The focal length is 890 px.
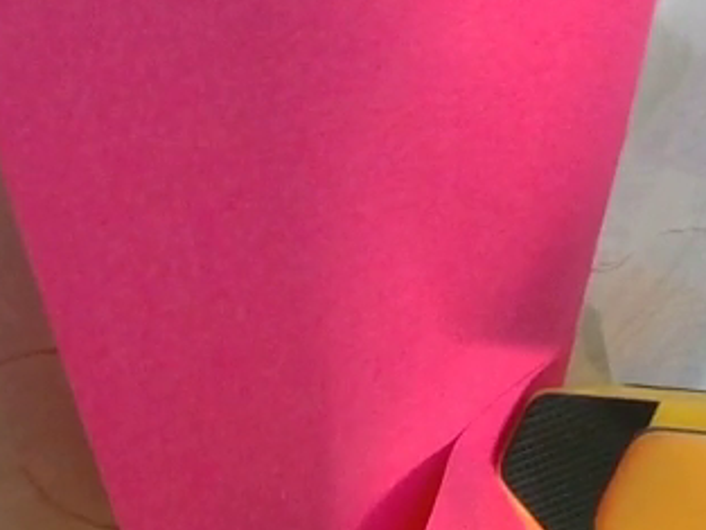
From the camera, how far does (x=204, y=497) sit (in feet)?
0.266

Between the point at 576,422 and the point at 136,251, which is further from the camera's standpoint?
the point at 576,422

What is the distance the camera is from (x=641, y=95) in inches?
5.11

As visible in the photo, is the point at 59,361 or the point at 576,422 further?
the point at 576,422

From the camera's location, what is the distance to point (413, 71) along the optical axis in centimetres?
8.8

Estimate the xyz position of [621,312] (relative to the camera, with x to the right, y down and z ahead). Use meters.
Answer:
(0.047, 0.008, 0.157)

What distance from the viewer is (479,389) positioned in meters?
0.122

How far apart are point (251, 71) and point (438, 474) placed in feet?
0.220

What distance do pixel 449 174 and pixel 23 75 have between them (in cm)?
5.1

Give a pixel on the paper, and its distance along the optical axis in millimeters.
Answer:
[305,140], 79 millimeters

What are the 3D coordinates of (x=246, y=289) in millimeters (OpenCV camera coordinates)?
(-10, 2, 79)

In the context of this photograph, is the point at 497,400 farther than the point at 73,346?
Yes

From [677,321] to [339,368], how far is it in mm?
108

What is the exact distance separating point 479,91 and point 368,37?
2.0cm

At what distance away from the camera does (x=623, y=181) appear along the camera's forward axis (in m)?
0.137

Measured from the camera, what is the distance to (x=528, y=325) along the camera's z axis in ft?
0.415

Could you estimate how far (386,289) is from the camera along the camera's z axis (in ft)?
0.316

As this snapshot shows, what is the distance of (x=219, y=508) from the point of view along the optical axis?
0.083m
